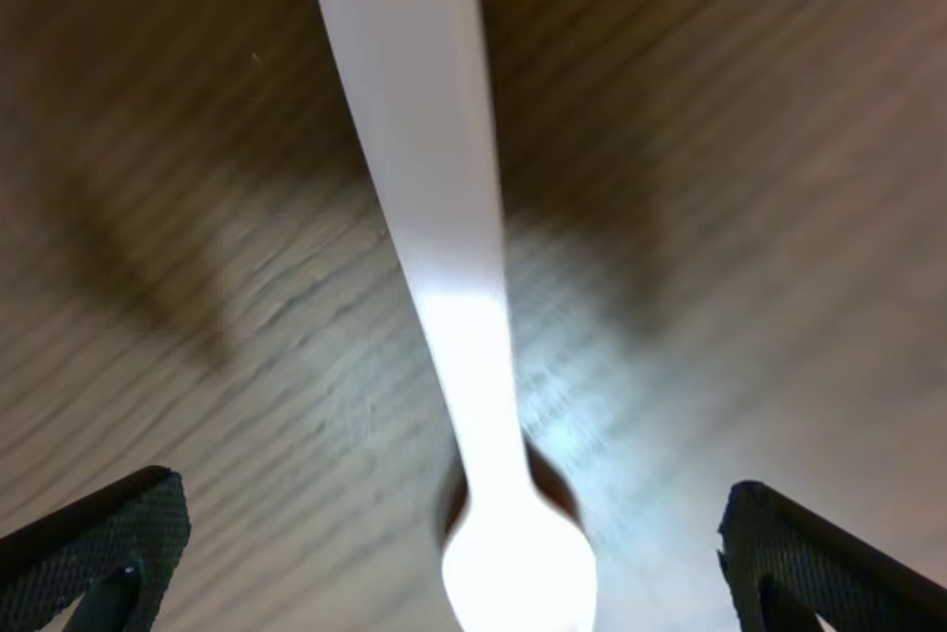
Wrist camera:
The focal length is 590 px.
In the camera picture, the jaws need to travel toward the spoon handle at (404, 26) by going up.
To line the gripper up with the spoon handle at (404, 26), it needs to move 7mm to the left.
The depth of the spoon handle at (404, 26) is 87mm.
